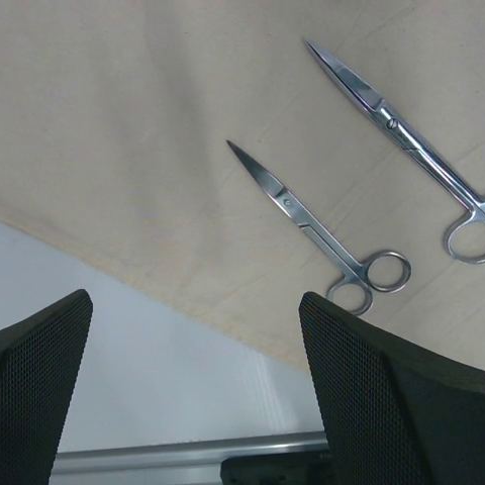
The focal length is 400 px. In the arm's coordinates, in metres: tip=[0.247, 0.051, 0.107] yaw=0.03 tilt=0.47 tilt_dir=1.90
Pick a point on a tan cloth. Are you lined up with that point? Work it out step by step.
Tan cloth: at (75, 120)
Spot straight below the gripper: (219, 218)
Gap right in the picture ≈ -0.082 m
Gap up in the picture ≈ 0.054 m
Picture right, in the arm's axes = (cos(yaw), sin(yaw)) = (cos(0.03), sin(0.03)) = (1.000, 0.030)
Picture up, in the arm's axes = (-sin(yaw), cos(yaw)) = (-0.030, 1.000)
Move = gap right × picture right + gap up × picture up = -0.082 × (1.000, 0.030) + 0.054 × (-0.030, 1.000) = (-0.084, 0.052) m
New position = tip + move = (0.247, 0.051) + (-0.084, 0.052) = (0.163, 0.103) m
Distance to move = √((-0.084)² + 0.052²) = 0.099 m
Lined up (within 0.02 m)? 0.099 ≥ 0.02, so no
